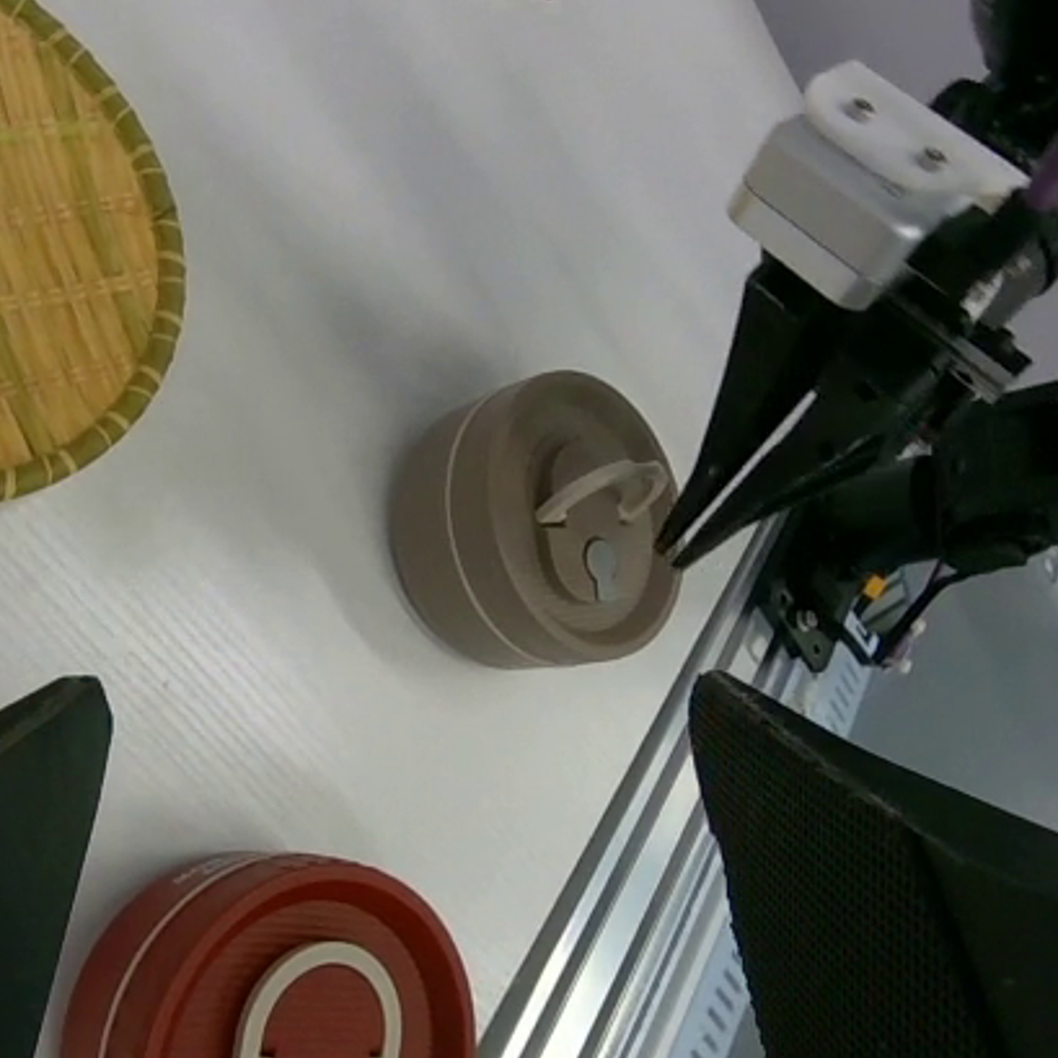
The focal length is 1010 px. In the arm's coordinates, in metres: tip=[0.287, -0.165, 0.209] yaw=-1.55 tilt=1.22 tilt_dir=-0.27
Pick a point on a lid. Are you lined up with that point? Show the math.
Lid: at (270, 1023)
Spot straight below the gripper: (4, 764)
Offset right in the image ≈ 0.063 m
Offset up in the image ≈ -0.071 m
Image right, in the arm's axes = (cos(yaw), sin(yaw)) = (cos(-1.55), sin(-1.55)) = (0.021, -1.000)
Image up, in the arm's axes = (-sin(yaw), cos(yaw)) = (1.000, 0.021)
Move = offset right · image right + offset up · image up = 0.063 · (0.021, -1.000) + (-0.071) · (1.000, 0.021) = (-0.070, -0.064) m
Target = tip + move = (0.287, -0.165) + (-0.070, -0.064) = (0.217, -0.229) m
Length of the move = √((-0.070)² + (-0.064)²) = 0.095 m
Lined up (within 0.02 m)? 0.095 ≥ 0.02, so no
